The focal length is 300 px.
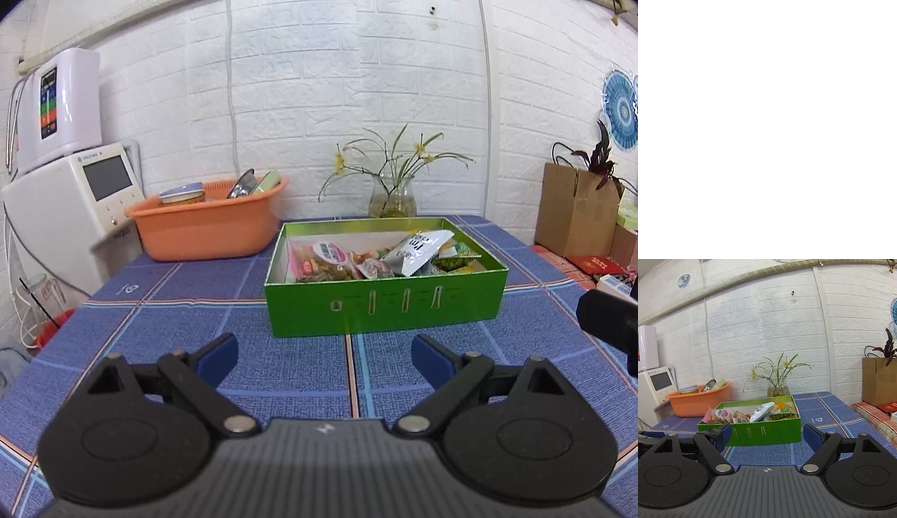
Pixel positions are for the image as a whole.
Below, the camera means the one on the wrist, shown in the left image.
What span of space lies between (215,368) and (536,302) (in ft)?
1.405

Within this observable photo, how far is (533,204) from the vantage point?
0.739 m

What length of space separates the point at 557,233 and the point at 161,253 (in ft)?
3.289

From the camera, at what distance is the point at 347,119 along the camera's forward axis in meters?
0.657

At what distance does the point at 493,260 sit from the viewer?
0.335 metres

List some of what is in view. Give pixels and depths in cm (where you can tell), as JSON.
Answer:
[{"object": "glass vase", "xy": [392, 201]}, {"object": "orange basin", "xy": [203, 231], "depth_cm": 49.6}, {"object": "green box", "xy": [383, 311], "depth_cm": 31.7}, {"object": "table", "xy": [167, 319], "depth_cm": 36.4}]

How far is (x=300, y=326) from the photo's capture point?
32.2 centimetres

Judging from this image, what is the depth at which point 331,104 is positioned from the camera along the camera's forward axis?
0.643 metres

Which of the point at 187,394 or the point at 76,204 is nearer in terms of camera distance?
the point at 187,394

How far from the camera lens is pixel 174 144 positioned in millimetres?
667

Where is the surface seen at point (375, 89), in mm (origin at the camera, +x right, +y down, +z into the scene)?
(112, -426, 625)

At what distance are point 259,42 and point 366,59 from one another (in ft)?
0.885

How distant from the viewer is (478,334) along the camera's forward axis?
1.025 feet

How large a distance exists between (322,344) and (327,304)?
0.046 m

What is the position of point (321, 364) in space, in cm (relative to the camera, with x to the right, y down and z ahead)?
(-0.8, 10.1, 28.9)

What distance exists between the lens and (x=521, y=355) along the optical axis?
27.0 cm

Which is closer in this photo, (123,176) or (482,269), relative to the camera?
(482,269)

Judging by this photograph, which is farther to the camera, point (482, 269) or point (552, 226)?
point (552, 226)
